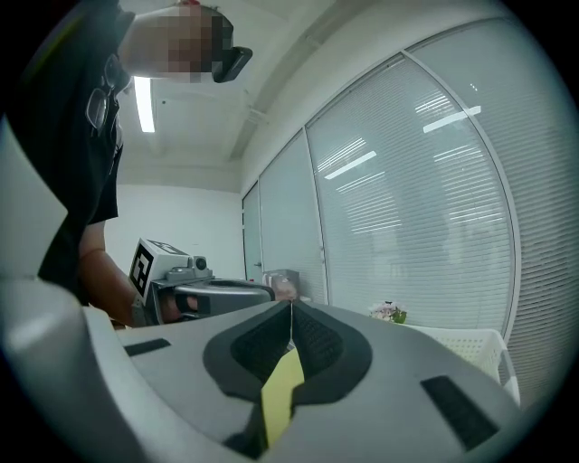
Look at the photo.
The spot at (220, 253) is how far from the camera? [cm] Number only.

246

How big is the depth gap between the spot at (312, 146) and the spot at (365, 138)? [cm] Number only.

40

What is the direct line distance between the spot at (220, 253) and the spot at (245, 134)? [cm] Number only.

253

